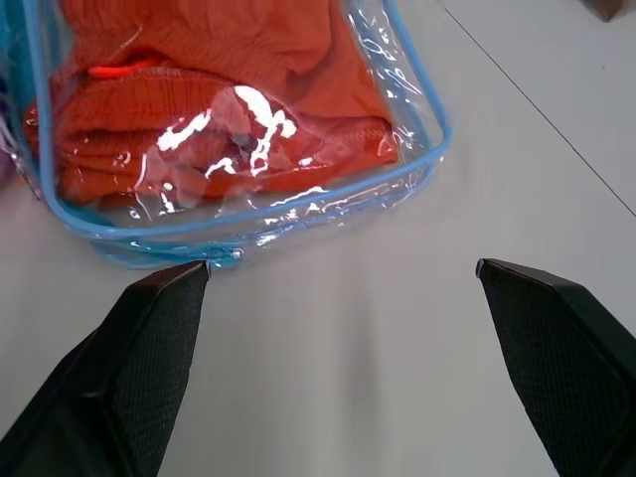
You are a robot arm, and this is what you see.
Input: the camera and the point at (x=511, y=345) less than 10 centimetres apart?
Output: yes
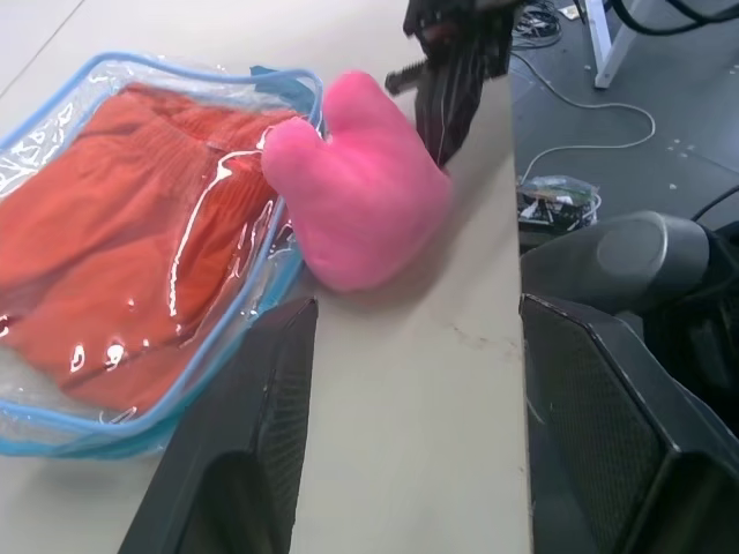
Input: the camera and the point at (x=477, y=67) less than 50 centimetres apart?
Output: yes
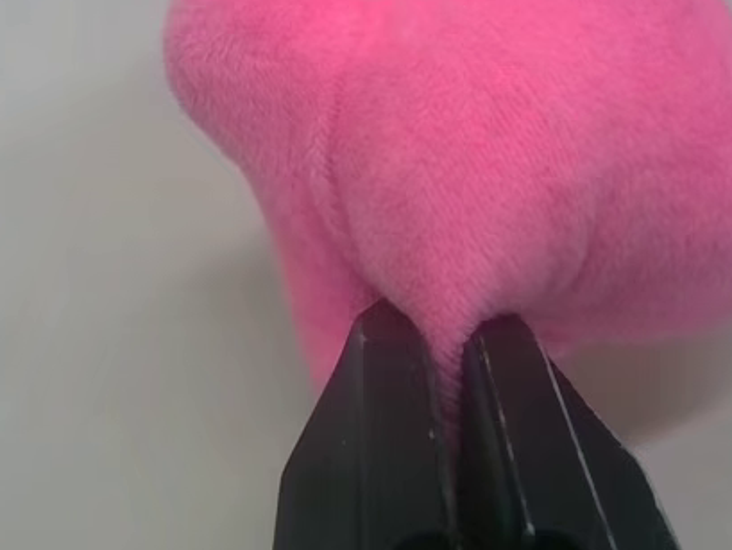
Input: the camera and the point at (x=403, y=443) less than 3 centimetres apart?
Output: no
